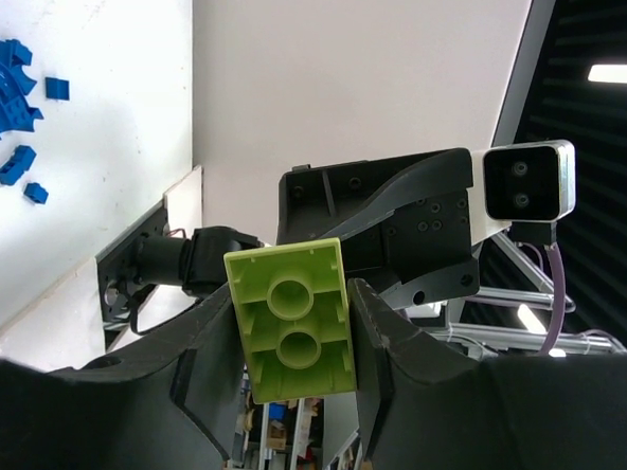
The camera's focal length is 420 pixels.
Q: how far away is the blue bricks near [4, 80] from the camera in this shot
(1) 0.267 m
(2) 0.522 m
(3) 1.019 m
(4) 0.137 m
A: 1
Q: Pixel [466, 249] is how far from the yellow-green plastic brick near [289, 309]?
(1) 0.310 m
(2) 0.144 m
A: 2
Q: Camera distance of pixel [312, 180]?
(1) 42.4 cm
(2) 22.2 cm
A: 2
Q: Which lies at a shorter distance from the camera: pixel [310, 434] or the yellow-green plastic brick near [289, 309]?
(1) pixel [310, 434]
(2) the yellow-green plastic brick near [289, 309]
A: 2
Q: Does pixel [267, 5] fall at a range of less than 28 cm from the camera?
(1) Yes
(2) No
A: 2
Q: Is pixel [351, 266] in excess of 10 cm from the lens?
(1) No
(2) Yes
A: 2
